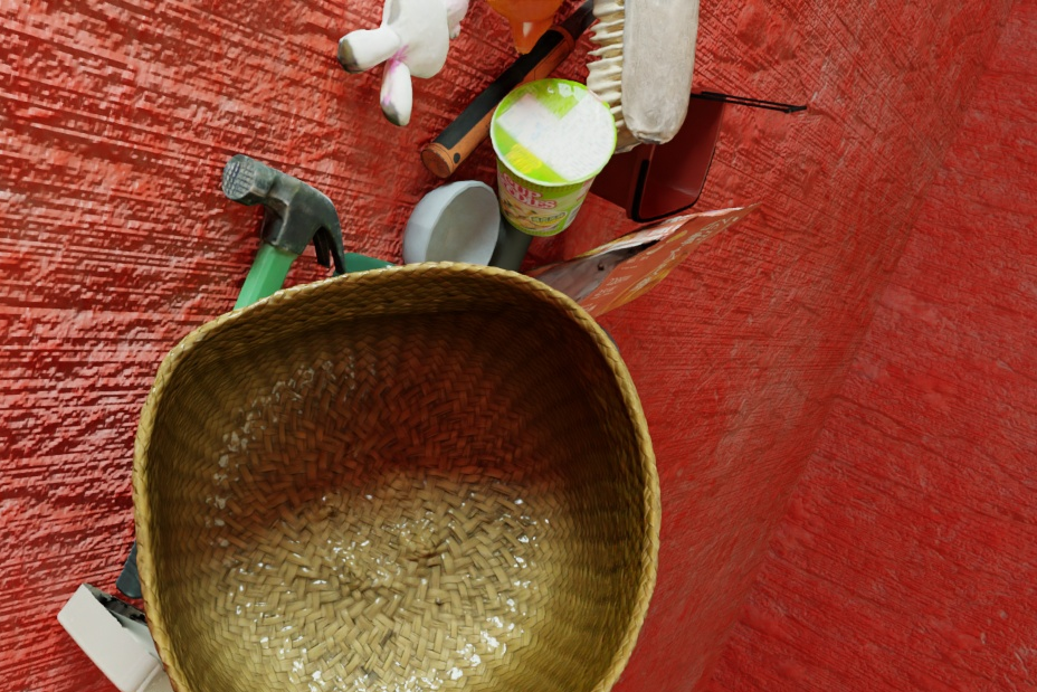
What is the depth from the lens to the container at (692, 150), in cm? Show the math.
Opposite edges: (630, 220), (780, 102)
True size across the view ≈ 17.8 cm
Size in pixels = sqrt((780 - 630)^2 + (220 - 102)^2) = 191 px
Focal length ≈ 1030 px
Depth = focal length * true size / size in pixels = 1030 * 17.8 / 191 = 96.0 cm
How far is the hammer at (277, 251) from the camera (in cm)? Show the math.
Opposite edges: (255, 158), (140, 597)
True size across the view ≈ 32.1 cm
Size in pixels = sqrt((255 - 140)^2 + (597 - 158)^2) = 454 px
Depth = focal length * true size / size in pixels = 1030 * 32.1 / 454 = 72.8 cm
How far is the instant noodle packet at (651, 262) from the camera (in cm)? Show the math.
Opposite edges: (547, 285), (757, 204)
True size across the view ≈ 21.2 cm
Size in pixels = sqrt((757 - 547)^2 + (285 - 204)^2) = 225 px
Depth = focal length * true size / size in pixels = 1030 * 21.2 / 225 = 97.0 cm
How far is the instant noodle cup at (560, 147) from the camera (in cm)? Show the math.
Opposite edges: (550, 78), (550, 236)
True size across the view ≈ 13.1 cm
Size in pixels = 236 - 78 = 158 px
Depth = focal length * true size / size in pixels = 1030 * 13.1 / 158 = 85.4 cm
